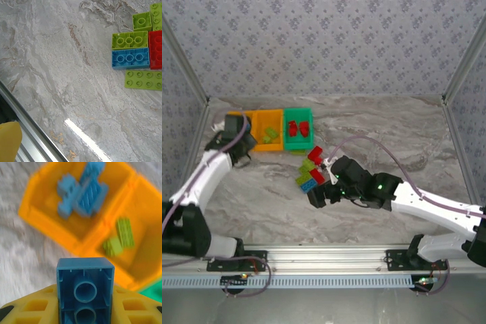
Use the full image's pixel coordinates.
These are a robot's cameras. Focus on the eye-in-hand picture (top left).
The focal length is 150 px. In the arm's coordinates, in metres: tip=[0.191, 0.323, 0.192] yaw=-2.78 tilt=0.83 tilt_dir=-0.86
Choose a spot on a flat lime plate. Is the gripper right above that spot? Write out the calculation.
Flat lime plate: pixel (145, 80)
Going straight down, the gripper lands at: (128, 122)
Gap right in the image ≈ 0.035 m
Gap up in the image ≈ 0.068 m
Image right, in the arm's axes = (cos(yaw), sin(yaw)) = (cos(-2.78), sin(-2.78)) = (-0.935, -0.354)
Image up, in the arm's axes = (-sin(yaw), cos(yaw)) = (0.354, -0.935)
Move = gap right * image right + gap up * image up = 0.035 * (-0.935, -0.354) + 0.068 * (0.354, -0.935) = (-0.009, -0.076) m
Target = tip + move = (0.191, 0.323) + (-0.009, -0.076) = (0.182, 0.247) m
Length of the move = sqrt((-0.009)^2 + (-0.076)^2) = 0.077 m
Lined up (within 0.02 m)? 0.077 >= 0.02, so no
